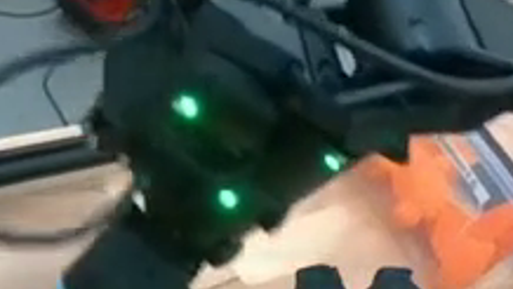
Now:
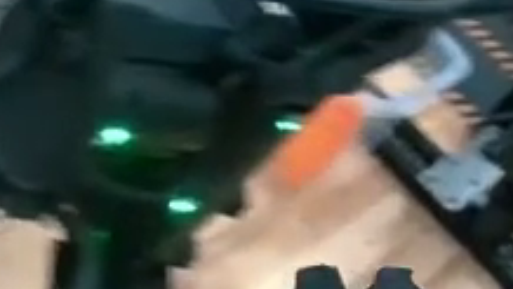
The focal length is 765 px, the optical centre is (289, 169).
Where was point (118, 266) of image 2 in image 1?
moved
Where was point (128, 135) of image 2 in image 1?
moved
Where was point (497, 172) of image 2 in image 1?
out of view
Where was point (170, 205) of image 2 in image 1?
moved
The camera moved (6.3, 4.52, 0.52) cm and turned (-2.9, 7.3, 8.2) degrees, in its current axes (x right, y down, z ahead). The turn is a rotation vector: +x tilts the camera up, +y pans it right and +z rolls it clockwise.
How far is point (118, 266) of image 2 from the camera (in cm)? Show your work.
Same point in image 1: it moved, so can't triangulate
Depth by eye ≈ 32.9 cm
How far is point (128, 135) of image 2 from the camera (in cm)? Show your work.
Same point in image 1: it moved, so can't triangulate
Depth by eye ≈ 25.5 cm
